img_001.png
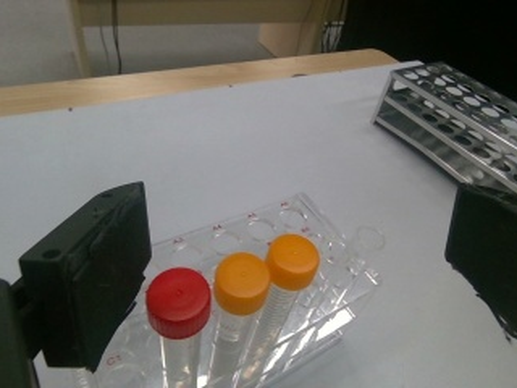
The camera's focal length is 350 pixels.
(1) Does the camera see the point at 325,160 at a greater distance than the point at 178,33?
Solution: no
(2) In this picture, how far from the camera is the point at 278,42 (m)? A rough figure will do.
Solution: about 2.1m
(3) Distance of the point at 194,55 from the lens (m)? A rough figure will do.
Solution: about 2.0m
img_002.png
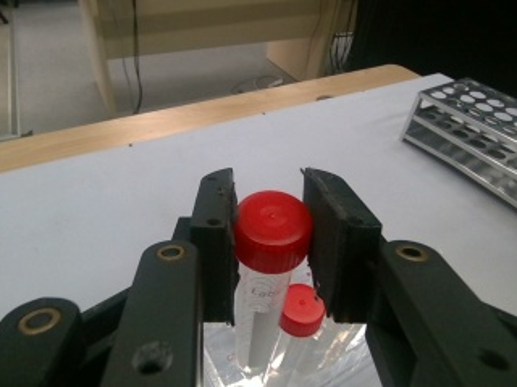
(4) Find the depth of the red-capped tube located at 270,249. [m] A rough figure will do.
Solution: about 0.1m
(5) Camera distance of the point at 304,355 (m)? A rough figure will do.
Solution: about 0.2m
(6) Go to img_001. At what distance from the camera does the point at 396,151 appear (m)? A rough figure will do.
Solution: about 0.4m
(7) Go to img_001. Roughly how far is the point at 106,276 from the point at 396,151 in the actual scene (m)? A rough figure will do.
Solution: about 0.4m
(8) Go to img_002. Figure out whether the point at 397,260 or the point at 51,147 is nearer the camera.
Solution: the point at 397,260
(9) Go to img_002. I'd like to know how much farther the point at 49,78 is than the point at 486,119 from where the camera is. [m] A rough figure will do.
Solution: about 1.5m
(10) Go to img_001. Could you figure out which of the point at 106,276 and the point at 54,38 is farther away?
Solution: the point at 54,38
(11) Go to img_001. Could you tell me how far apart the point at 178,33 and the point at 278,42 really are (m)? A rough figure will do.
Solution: about 0.6m
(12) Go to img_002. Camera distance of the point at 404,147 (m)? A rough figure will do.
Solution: about 0.5m
